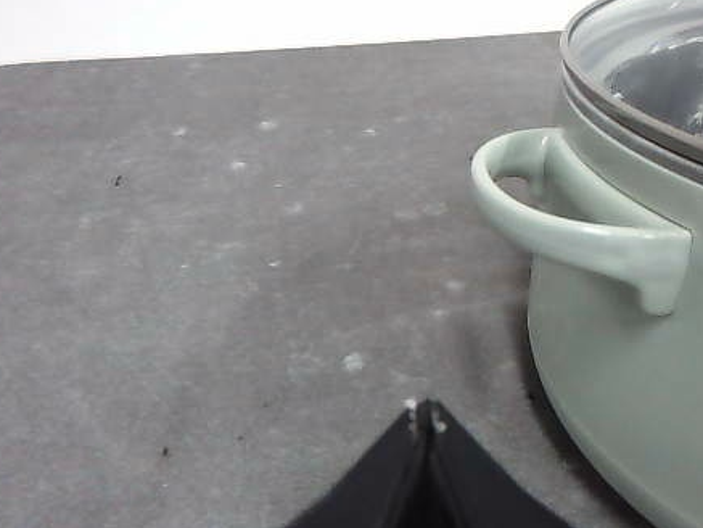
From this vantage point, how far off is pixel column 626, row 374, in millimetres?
Roughly 209 mm.
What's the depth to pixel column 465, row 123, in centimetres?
55.1 cm, roughly.
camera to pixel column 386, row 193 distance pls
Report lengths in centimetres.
Pixel column 386, row 193 sits about 46.3 cm away.
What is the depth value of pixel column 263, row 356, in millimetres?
About 337 mm from the camera.
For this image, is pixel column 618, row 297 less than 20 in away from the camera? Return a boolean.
true
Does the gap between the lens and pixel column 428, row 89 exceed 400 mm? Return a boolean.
true
